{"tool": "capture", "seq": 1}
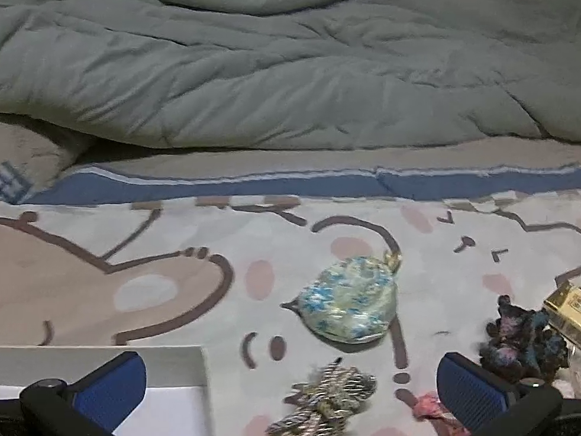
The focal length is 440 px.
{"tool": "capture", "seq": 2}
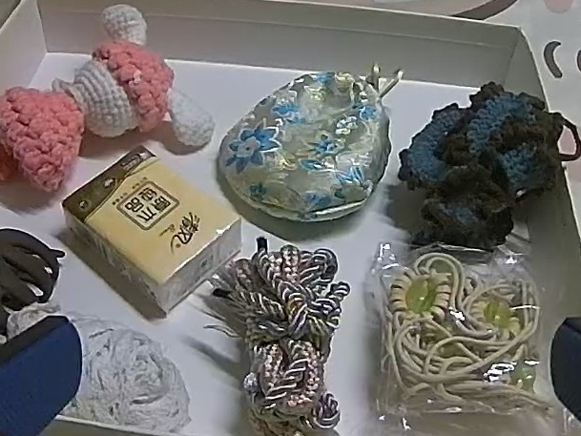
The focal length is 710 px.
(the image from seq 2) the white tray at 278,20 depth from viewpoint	42.3 centimeters
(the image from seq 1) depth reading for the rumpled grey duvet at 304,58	69.0 centimeters
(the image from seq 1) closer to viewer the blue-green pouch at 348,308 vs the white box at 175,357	the white box
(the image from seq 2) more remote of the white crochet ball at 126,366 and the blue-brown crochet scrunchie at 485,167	the blue-brown crochet scrunchie
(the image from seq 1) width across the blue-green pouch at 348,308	9.0 centimeters
